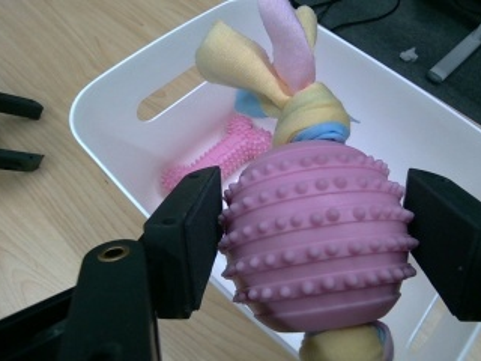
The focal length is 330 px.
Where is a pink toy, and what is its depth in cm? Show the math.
Pixel: (245, 142)
Endpoints: (167, 189), (256, 128)
Span in pixels = √((256 − 167)² + (189 − 128)²) = 108 px
Physical span ≈ 10.8 cm
Depth = focal length × physical span / span in pixels = 330 × 10.8 / 108 = 33.0 cm
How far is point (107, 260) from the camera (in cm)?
6.3
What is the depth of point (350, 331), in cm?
7.2
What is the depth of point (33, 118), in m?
0.355
